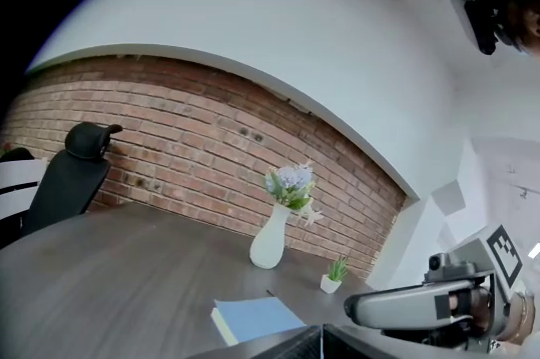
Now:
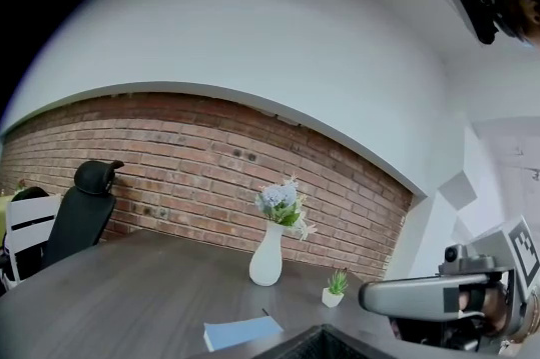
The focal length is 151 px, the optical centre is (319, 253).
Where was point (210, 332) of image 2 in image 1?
[222, 308]
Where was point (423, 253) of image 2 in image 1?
[409, 254]
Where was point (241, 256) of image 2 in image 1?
[237, 238]
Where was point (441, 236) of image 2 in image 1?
[427, 239]
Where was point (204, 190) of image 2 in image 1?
[205, 166]
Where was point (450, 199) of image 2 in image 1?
[440, 205]
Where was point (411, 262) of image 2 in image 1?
[398, 261]
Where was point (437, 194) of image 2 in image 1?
[429, 198]
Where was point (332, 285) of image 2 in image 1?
[331, 271]
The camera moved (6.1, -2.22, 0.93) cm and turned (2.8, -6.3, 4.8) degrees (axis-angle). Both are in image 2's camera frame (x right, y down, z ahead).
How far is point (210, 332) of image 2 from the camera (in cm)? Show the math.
Same point in image 1: (222, 308)
Lens distortion: too large to triangulate
Depth: about 22.6 cm
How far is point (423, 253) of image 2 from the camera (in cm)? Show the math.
Same point in image 1: (409, 254)
Lens distortion: too large to triangulate
Depth: about 94.0 cm
